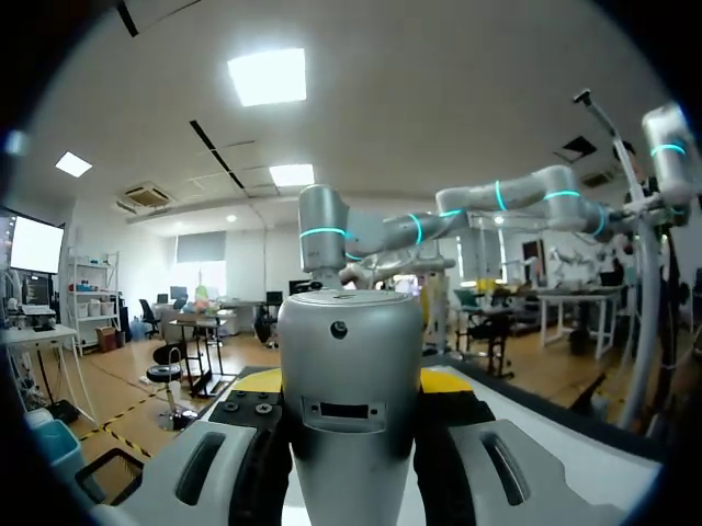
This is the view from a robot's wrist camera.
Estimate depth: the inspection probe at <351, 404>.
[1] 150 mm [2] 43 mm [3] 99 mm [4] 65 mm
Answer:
4
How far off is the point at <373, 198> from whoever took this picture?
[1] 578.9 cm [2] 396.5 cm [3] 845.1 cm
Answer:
2
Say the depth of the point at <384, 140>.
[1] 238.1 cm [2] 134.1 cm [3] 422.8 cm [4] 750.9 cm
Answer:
1
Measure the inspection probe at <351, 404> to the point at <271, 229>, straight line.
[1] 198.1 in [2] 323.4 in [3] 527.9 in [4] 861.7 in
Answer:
1
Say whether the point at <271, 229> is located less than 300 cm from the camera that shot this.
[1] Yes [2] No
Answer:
2
